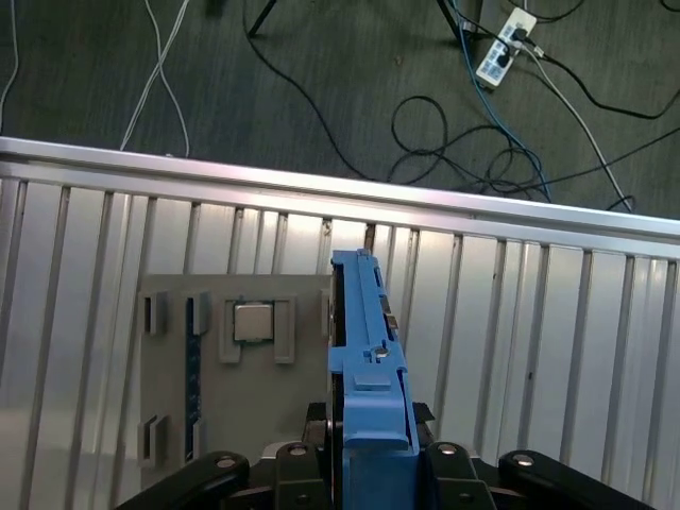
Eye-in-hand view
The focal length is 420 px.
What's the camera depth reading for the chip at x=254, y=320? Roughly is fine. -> 36 cm
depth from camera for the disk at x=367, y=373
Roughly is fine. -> 13 cm
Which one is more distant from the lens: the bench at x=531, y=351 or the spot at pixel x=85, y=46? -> the spot at pixel x=85, y=46
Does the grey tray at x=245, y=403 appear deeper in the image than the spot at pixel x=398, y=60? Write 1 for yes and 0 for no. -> 0
